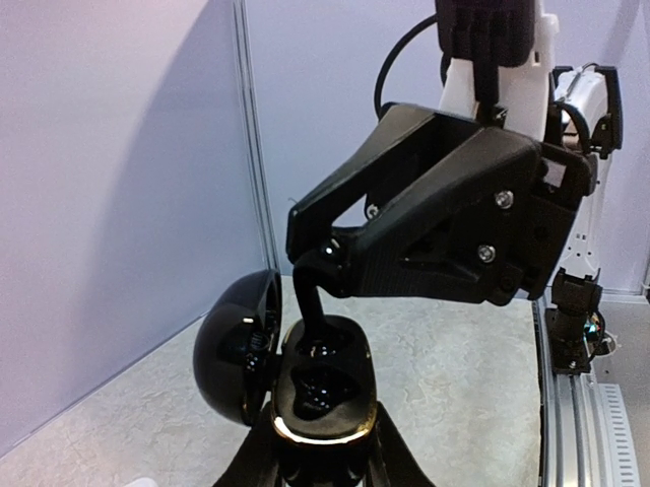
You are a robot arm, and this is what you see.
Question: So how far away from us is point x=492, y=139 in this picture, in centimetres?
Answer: 10.3

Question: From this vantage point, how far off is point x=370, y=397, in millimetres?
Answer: 71

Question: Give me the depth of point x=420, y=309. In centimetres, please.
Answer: 69.5

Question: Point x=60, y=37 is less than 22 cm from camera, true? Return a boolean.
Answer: false

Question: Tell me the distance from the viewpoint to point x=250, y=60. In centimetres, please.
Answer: 85.8

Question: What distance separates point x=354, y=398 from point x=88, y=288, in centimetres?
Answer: 63.7

